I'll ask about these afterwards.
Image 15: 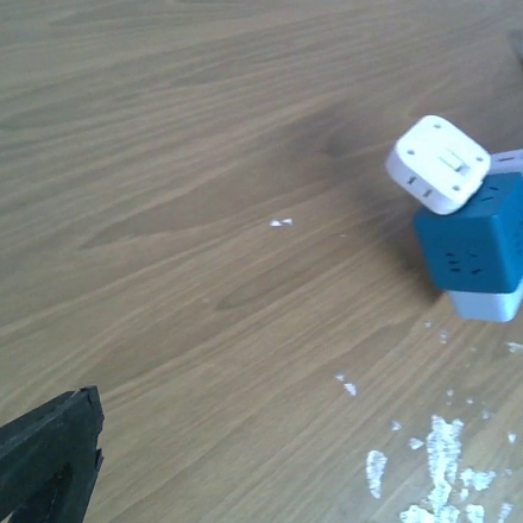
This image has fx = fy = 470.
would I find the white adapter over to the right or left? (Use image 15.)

right

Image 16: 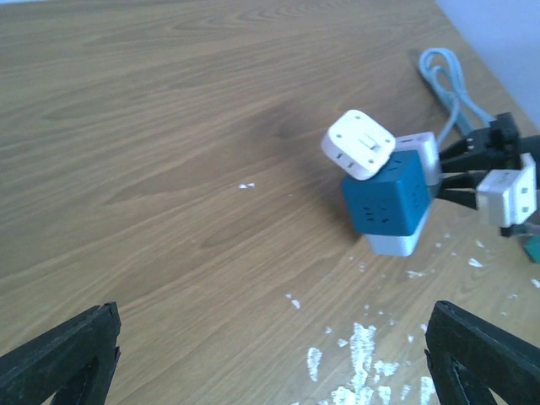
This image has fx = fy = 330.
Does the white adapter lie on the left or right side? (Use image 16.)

right

